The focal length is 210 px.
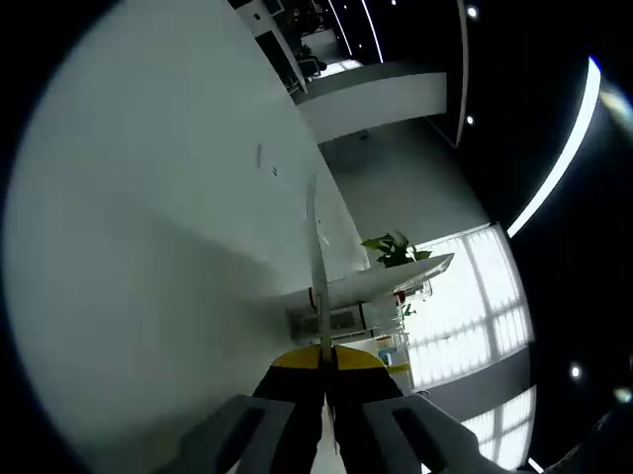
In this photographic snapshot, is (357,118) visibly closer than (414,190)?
Yes

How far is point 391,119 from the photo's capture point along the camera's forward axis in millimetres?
2281

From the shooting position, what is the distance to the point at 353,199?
2804 millimetres

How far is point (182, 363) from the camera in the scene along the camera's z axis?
0.08 metres

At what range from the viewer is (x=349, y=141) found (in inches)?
125.23

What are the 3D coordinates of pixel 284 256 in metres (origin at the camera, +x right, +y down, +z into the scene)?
(-0.052, 0.008, 0.258)

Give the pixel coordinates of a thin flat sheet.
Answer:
[316, 267]

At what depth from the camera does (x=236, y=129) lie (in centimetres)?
21.2

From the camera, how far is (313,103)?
6.565ft

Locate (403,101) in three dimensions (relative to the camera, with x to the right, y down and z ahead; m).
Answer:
(0.974, -1.876, 2.011)

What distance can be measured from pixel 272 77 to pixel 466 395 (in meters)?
3.11

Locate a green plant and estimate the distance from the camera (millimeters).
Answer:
[396, 249], 1009 millimeters

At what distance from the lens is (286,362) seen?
87 millimetres

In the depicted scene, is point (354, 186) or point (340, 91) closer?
point (340, 91)

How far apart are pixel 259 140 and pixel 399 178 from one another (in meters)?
2.83

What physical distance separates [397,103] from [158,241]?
2865 millimetres

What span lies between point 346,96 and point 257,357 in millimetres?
2630

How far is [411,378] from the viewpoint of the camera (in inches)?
75.32

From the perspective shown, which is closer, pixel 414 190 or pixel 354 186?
pixel 414 190
